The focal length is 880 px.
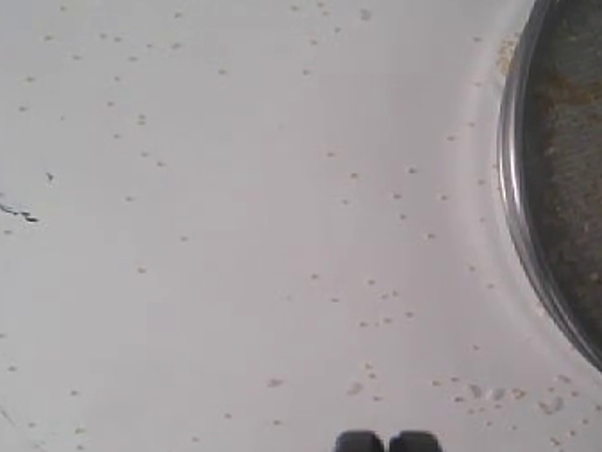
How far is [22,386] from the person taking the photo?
0.315m

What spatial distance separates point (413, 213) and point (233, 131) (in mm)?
71

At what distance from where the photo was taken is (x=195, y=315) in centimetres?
31.4

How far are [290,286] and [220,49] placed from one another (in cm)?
8.8

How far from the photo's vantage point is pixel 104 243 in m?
0.316

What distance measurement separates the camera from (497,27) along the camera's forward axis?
31.7 cm

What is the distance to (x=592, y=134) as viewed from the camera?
1.028ft

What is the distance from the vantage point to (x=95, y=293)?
0.315m

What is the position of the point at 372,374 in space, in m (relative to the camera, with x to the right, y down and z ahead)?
(0.026, 0.053, 0.313)

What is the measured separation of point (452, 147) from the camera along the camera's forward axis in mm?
315

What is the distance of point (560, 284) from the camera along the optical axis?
1.013 ft

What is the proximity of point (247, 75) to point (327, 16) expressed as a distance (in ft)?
0.117

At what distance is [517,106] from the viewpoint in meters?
0.297

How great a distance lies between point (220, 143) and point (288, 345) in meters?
0.076

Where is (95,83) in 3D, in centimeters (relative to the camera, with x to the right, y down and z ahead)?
(-7.1, -5.0, 31.9)

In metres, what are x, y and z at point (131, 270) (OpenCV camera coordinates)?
(-0.059, 0.016, 0.316)

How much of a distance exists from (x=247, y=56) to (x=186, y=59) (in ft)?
0.070

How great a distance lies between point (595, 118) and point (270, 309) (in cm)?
13.6
